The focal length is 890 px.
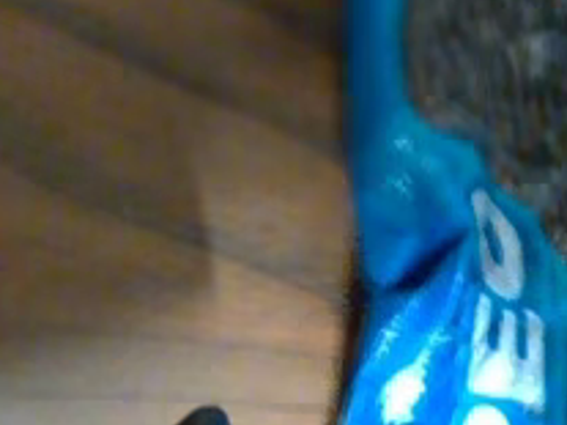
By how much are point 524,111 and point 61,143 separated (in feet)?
0.172

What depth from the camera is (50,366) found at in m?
0.114

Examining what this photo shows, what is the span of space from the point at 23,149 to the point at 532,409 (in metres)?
0.064

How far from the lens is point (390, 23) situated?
0.332 feet

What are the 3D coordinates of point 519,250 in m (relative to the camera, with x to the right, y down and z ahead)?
(0.027, 0.004, 0.098)

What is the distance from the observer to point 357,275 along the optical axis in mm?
129

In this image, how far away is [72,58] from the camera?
10.5cm

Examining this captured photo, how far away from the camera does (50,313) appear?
11.2 cm

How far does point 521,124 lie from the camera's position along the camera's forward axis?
96mm

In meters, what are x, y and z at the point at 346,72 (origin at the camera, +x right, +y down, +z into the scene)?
(0.009, -0.019, 0.119)

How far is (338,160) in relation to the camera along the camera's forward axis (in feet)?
0.401

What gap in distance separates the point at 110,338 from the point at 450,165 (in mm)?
47

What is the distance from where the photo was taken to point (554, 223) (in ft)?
0.317

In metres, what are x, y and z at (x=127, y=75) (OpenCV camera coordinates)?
(-0.017, -0.016, 0.108)

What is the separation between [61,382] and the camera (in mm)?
115
